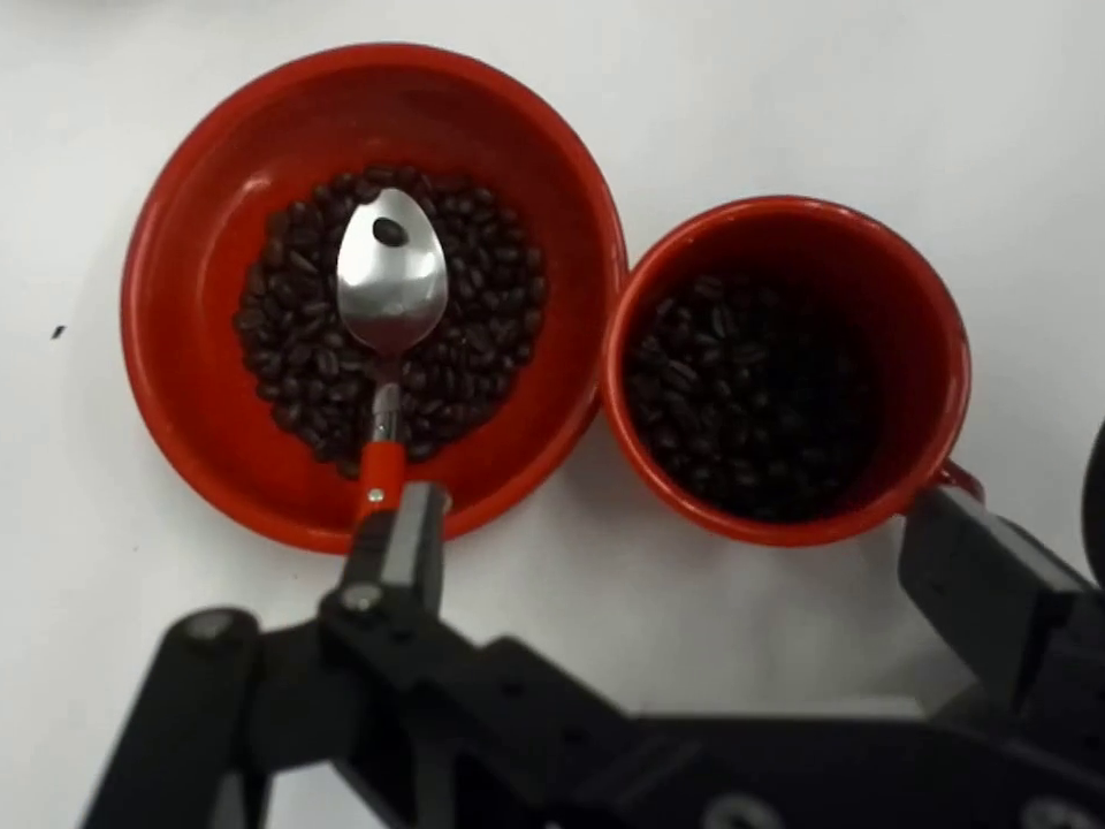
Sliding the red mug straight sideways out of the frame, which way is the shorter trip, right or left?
Right.
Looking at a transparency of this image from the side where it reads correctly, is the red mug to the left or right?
Right.
